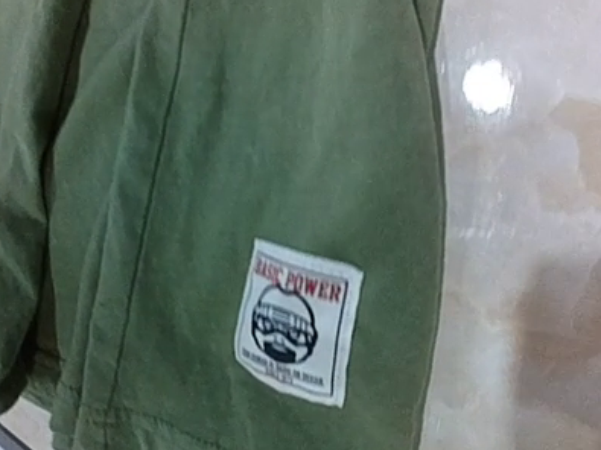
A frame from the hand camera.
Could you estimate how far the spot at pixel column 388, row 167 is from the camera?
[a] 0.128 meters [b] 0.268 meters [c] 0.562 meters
[a] 0.128 meters
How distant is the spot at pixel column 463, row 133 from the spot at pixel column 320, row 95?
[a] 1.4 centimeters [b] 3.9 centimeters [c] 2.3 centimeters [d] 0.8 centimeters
[b] 3.9 centimeters
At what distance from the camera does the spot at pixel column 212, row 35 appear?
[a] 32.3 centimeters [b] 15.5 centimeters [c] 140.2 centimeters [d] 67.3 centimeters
[b] 15.5 centimeters
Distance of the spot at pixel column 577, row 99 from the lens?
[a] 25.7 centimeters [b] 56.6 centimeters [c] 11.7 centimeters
[c] 11.7 centimeters
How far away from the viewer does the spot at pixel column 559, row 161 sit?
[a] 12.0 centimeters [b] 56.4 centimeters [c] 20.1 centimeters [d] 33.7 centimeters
[a] 12.0 centimeters
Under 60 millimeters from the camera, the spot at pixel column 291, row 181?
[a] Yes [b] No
[b] No
